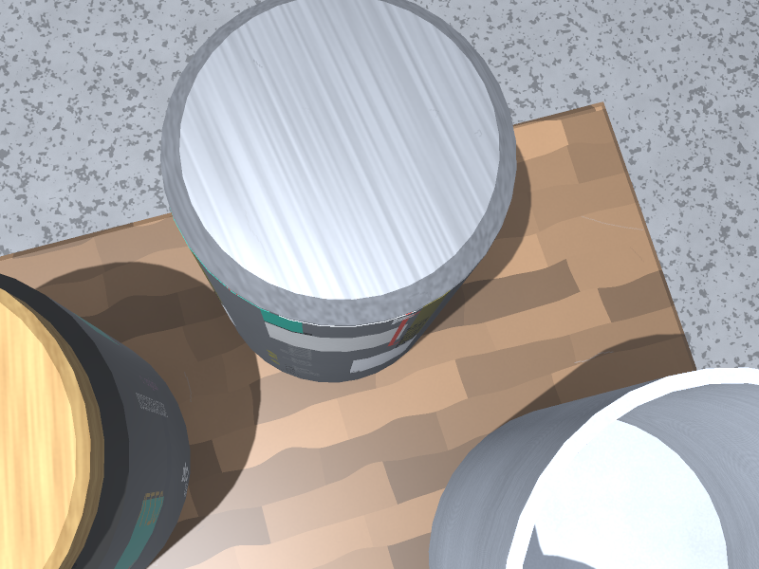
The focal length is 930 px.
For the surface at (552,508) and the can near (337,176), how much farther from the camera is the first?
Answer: 11 cm.
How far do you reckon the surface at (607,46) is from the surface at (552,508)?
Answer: 114 cm.
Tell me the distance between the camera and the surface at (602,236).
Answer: 30 cm.
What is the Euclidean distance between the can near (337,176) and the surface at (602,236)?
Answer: 15 cm.
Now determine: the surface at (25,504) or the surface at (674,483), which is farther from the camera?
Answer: The surface at (674,483).
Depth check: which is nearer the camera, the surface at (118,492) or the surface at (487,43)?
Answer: The surface at (118,492).
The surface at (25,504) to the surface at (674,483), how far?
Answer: 19 cm.
